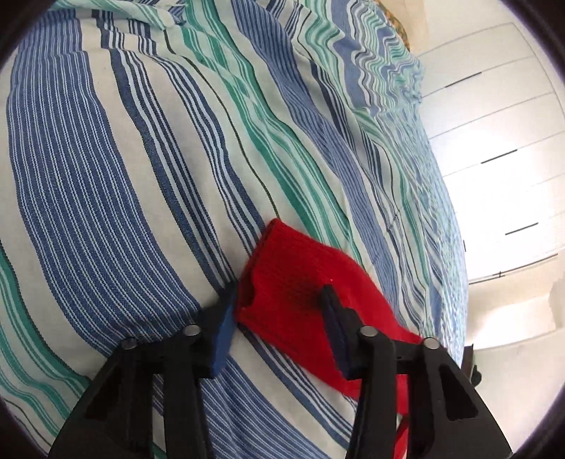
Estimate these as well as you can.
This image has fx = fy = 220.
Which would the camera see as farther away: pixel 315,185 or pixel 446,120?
pixel 446,120
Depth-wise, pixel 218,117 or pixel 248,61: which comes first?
pixel 218,117
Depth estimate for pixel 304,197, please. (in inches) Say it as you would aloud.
five inches
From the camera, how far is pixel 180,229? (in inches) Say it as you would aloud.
three inches
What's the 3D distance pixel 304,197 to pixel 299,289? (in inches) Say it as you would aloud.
two inches
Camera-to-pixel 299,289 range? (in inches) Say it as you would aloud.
four inches
